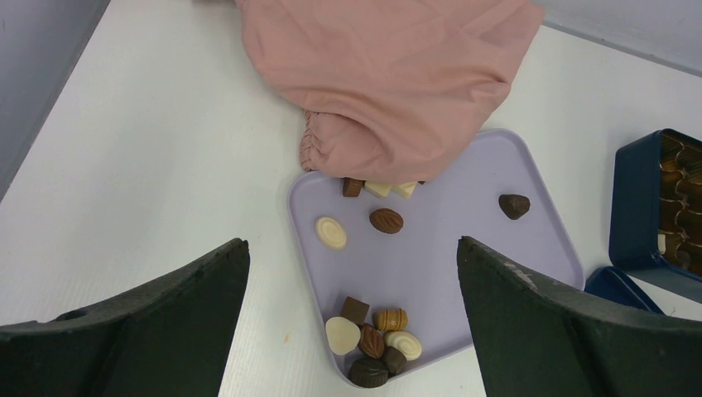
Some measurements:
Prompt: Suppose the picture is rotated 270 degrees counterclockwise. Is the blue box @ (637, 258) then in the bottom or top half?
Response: bottom

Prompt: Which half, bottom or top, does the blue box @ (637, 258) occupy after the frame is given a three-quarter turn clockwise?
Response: top

